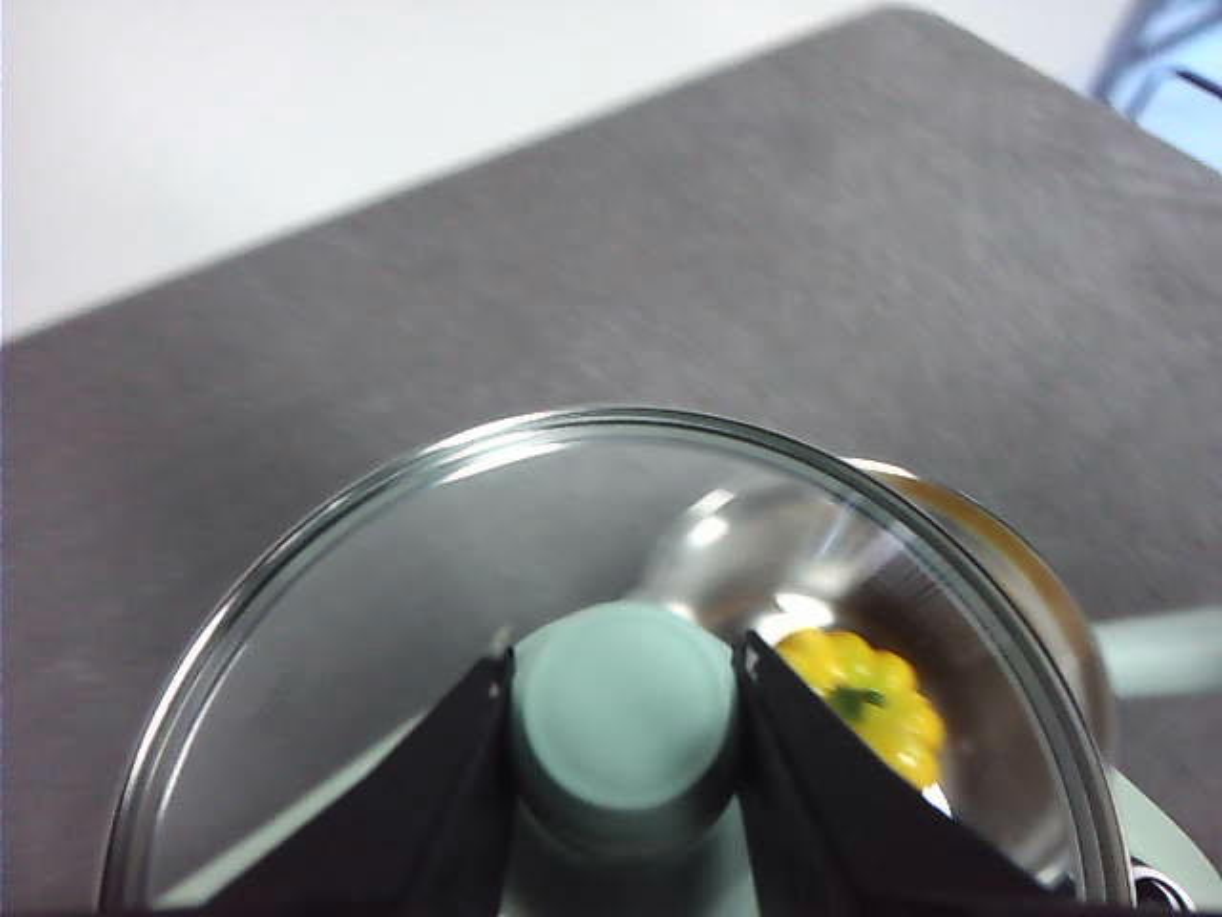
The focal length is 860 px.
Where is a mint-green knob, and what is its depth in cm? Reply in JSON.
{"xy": [625, 711], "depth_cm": 10.7}
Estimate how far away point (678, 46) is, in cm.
72.0
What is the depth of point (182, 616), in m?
0.419
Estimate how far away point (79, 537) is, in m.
0.438
